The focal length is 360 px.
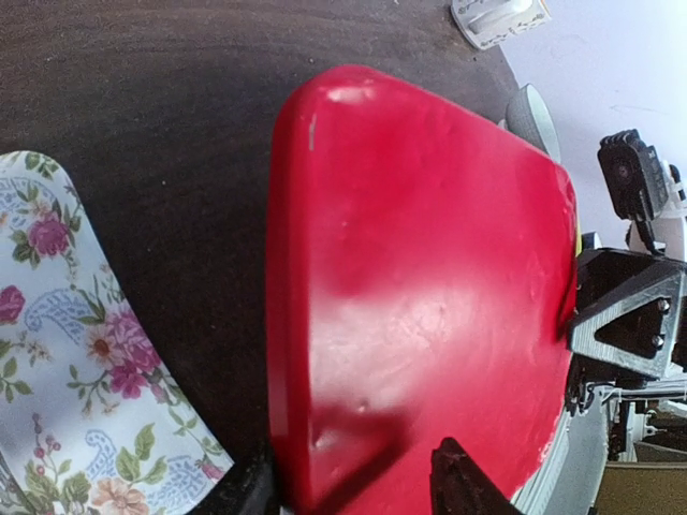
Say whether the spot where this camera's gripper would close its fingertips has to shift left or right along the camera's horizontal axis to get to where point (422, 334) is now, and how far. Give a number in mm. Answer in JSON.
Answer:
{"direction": "right", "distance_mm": 19}

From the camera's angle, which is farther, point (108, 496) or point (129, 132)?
point (129, 132)

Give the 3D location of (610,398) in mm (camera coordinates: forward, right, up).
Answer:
(685, 631, -320)

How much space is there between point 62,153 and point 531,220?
8.11 inches

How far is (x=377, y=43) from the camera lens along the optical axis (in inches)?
10.53

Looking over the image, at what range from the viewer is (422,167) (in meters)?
0.101

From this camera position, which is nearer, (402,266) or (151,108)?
(402,266)

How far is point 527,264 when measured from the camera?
5.68 inches

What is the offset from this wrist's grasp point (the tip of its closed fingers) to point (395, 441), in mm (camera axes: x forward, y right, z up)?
(3, 12, 2)

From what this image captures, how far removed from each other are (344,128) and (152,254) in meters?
0.102

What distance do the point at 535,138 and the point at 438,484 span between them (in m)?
0.390

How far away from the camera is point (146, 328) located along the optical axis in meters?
0.130

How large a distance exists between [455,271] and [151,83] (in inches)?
6.34

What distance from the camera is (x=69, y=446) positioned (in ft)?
0.315

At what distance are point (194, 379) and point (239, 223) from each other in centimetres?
7.5

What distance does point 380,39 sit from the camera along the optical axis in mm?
271

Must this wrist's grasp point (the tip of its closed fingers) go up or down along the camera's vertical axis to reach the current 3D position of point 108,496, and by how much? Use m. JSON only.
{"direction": "down", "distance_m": 0.038}

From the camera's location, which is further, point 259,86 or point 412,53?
point 412,53

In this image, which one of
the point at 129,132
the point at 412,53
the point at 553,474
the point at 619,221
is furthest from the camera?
the point at 619,221

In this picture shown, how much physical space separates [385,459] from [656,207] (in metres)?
0.204

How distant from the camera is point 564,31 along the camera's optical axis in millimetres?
483

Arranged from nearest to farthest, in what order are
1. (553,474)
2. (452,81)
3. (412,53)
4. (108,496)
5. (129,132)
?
(108,496) < (129,132) < (412,53) < (452,81) < (553,474)

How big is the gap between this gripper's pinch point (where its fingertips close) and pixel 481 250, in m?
0.079

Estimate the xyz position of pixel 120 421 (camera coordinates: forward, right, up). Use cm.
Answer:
(11.3, -9.1, -6.0)

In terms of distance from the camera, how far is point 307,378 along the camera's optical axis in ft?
0.256

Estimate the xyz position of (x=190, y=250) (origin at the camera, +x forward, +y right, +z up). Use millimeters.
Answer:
(148, -71, 7)

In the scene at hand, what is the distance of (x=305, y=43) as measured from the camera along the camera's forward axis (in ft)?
0.692
